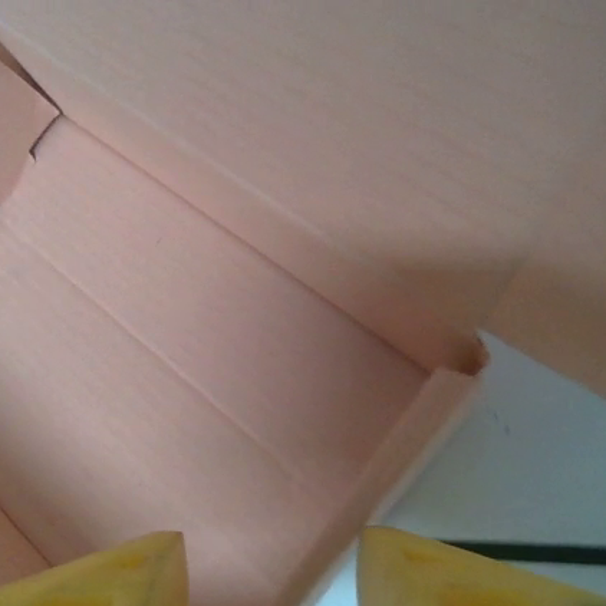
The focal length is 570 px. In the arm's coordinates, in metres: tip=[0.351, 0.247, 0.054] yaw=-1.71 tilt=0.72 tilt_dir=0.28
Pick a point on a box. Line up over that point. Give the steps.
Box: pixel (151, 264)
Going straight down, the gripper lands at: (331, 528)
Offset right in the picture: about -0.047 m
Offset up in the picture: about 0.070 m
Picture right, in the arm's axes = (cos(yaw), sin(yaw)) = (cos(-1.71), sin(-1.71)) = (-0.139, -0.990)
Picture up, in the arm's axes = (-sin(yaw), cos(yaw)) = (0.990, -0.139)
Move = offset right * picture right + offset up * picture up = -0.047 * (-0.139, -0.990) + 0.070 * (0.990, -0.139) = (0.076, 0.037) m
New position = tip + move = (0.351, 0.247) + (0.076, 0.037) = (0.427, 0.284) m
Distance to move = sqrt(0.076^2 + 0.037^2) = 0.085 m
Lined up already (within 0.02 m)? 0.085 >= 0.02, so no
